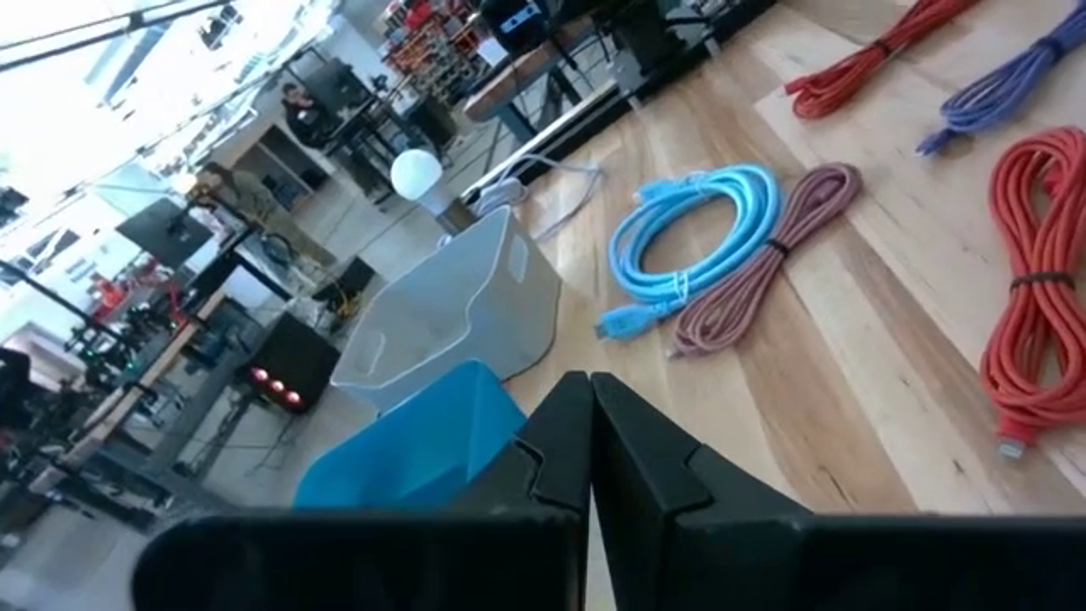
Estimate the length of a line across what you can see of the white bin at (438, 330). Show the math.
Real size: about 20.3 cm
Opposite edges: (359, 398), (547, 261)
Size in the image = sqrt((547 - 359)^2 + (398 - 261)^2) = 233 px
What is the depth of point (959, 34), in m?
0.37
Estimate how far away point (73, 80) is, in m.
4.04
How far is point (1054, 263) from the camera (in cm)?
21.8
